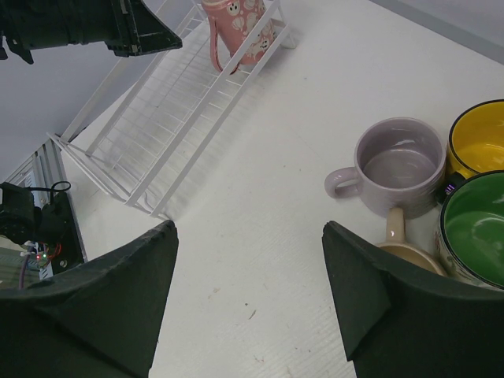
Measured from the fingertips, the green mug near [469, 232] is 0.32 meters away.
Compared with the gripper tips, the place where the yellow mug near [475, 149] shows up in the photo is higher.
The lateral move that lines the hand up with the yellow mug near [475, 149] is 0.27 meters to the right.
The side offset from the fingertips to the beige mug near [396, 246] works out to 0.14 meters to the right.
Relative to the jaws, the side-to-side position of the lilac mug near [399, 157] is 0.20 meters to the right.
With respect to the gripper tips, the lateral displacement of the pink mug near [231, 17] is 0.03 meters to the left.
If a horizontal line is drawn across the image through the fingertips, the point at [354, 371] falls below it.
